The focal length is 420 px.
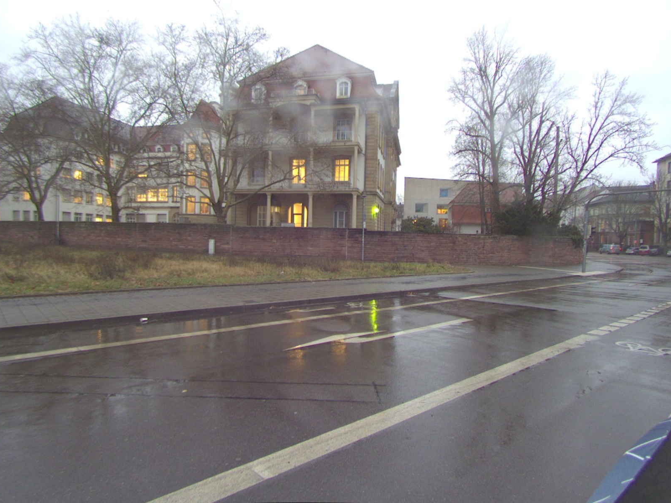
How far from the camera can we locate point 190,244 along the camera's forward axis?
3328 cm

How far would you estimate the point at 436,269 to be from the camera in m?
21.7

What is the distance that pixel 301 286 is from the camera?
13296 millimetres

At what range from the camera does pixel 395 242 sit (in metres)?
30.9

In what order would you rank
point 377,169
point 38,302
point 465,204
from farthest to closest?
1. point 465,204
2. point 377,169
3. point 38,302

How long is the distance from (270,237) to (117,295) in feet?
72.6

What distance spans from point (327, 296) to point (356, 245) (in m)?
19.4

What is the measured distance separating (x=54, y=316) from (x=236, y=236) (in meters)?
25.2

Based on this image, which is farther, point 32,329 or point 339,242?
point 339,242

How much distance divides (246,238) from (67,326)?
2519 cm

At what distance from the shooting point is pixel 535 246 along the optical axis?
113ft

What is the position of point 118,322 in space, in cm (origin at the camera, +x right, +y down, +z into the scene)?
(-412, 130, 764)

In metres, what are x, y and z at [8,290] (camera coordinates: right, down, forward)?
(-7.44, 0.86, 8.97)

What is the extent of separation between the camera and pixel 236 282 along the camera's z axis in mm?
12806

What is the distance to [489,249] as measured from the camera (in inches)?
1280

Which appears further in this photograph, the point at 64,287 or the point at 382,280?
the point at 382,280

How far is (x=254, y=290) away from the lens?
1173cm

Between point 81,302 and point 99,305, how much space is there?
49 cm

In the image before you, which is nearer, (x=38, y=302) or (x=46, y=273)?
(x=38, y=302)

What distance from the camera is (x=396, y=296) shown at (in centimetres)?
1363

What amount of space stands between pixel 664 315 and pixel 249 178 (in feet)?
132

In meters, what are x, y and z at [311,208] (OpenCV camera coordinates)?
(-2.43, -4.12, 41.34)

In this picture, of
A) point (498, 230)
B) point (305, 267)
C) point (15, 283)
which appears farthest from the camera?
point (498, 230)
